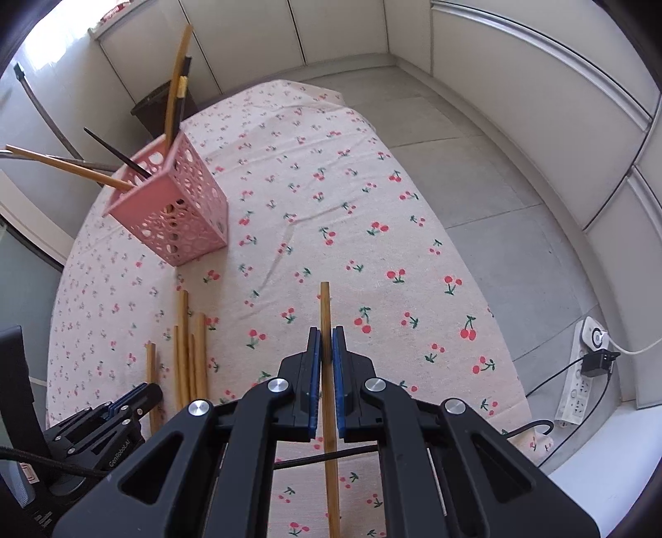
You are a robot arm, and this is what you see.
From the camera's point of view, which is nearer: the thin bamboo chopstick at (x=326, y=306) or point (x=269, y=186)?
thin bamboo chopstick at (x=326, y=306)
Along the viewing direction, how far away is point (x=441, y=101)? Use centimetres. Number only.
72.4
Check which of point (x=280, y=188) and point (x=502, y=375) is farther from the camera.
point (x=280, y=188)
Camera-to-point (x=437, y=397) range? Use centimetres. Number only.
14.2
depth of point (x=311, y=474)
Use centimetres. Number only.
13.2
